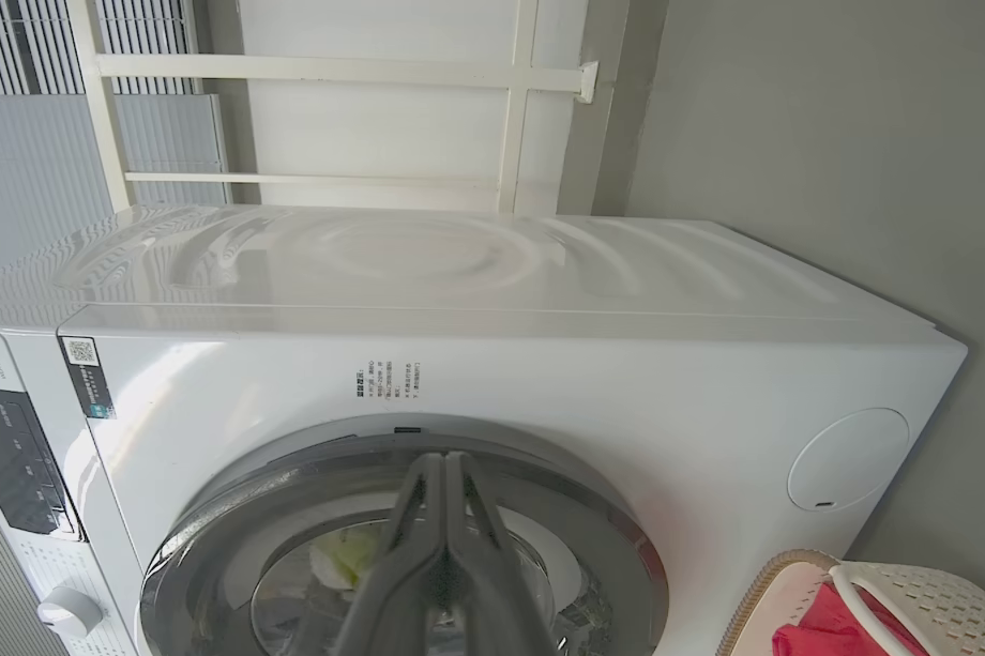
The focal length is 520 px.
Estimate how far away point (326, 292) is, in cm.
39.1
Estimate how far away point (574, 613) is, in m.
0.464
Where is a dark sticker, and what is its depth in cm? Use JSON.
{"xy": [79, 346], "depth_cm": 34.6}
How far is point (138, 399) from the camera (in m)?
0.365
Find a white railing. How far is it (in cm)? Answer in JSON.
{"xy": [517, 76], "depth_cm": 91.5}
